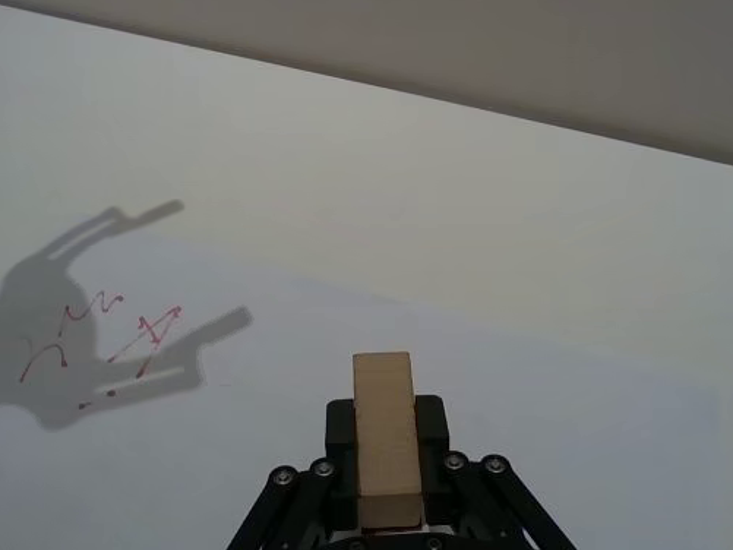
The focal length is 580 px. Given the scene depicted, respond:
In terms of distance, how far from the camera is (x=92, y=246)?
0.270 meters

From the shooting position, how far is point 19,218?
0.286 metres

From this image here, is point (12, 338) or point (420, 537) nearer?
point (420, 537)

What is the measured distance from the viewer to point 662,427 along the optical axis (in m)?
0.186

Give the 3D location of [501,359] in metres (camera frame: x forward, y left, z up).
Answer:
(0.209, -0.049, -0.031)

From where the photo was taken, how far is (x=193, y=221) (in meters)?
0.274

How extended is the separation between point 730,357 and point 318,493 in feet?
0.495

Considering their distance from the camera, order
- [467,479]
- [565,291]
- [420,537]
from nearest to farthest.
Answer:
[420,537]
[467,479]
[565,291]

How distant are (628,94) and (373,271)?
0.508 ft

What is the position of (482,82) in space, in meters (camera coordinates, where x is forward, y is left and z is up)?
(0.314, -0.063, 0.106)

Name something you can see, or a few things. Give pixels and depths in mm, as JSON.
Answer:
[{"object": "sheet", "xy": [195, 474], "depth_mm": 198}, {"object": "stamp", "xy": [386, 439], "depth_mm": 158}]

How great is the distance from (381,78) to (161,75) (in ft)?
0.454

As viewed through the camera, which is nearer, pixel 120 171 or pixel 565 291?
pixel 565 291

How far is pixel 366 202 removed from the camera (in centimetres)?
26.9

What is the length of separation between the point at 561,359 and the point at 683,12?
0.159m

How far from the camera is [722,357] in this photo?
0.198 meters

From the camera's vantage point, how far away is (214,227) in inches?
10.63

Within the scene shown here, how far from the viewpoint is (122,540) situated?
0.187 meters
